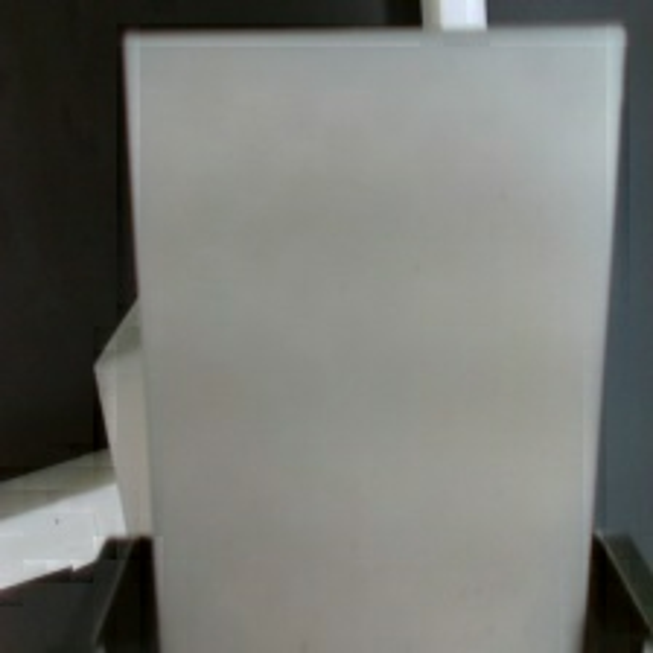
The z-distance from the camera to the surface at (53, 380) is 24 cm.
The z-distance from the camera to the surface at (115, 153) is 23 cm.
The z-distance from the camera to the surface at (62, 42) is 22 cm.
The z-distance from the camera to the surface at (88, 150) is 23 cm.
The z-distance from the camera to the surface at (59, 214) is 23 cm.
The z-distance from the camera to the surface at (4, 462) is 25 cm.
